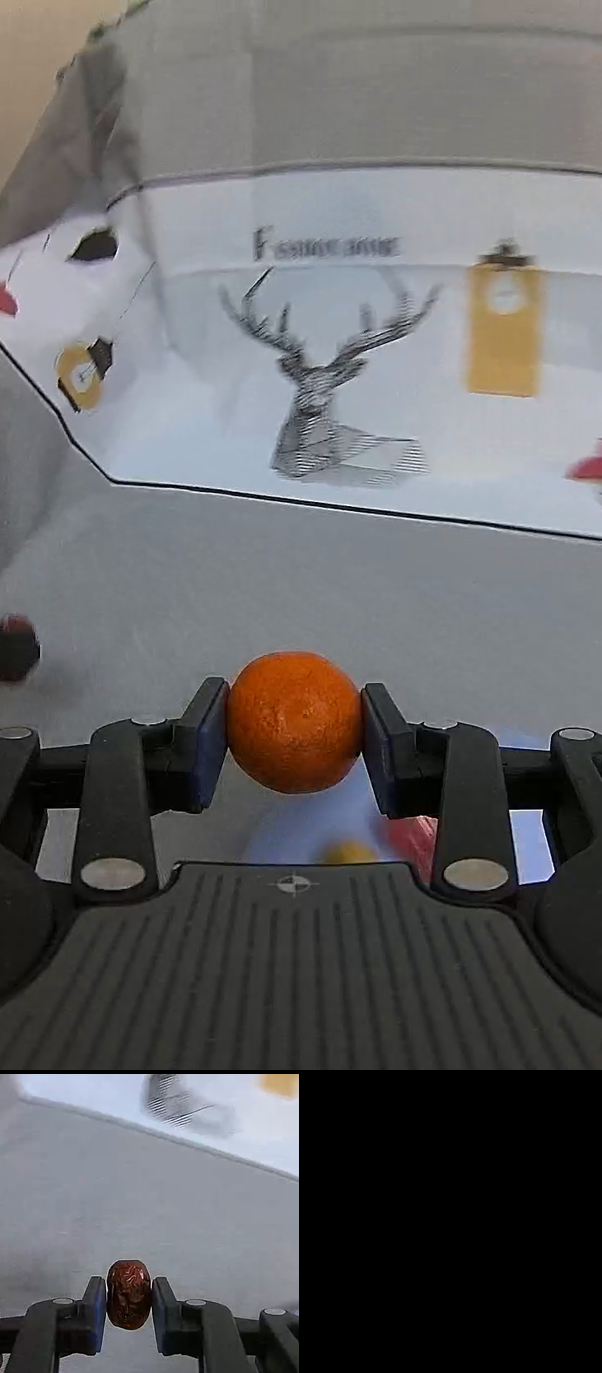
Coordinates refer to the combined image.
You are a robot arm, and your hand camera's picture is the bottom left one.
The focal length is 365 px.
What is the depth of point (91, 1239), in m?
0.289
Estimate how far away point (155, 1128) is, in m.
0.392
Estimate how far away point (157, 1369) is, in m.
0.240
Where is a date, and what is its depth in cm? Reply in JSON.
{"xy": [128, 1294], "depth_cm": 14.3}
